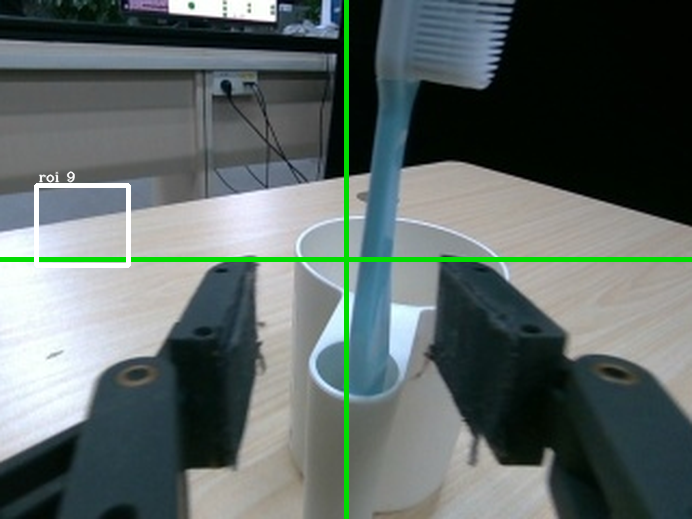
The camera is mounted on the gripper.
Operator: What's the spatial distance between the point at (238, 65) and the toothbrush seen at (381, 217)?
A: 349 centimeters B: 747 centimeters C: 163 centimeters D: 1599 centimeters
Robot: C
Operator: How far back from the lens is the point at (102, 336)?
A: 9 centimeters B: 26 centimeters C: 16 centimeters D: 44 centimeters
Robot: B
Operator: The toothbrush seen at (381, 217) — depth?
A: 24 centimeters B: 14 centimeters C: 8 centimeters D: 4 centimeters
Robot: C
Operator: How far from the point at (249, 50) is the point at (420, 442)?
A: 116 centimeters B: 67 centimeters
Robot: A
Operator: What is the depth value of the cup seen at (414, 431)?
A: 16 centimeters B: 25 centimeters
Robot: A
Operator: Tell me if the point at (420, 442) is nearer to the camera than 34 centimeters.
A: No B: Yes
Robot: B
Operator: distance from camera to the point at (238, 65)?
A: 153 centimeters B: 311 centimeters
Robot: A
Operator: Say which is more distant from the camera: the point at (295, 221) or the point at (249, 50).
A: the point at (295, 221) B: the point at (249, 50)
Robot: B
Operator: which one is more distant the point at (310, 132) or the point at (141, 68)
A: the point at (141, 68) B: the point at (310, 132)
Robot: B
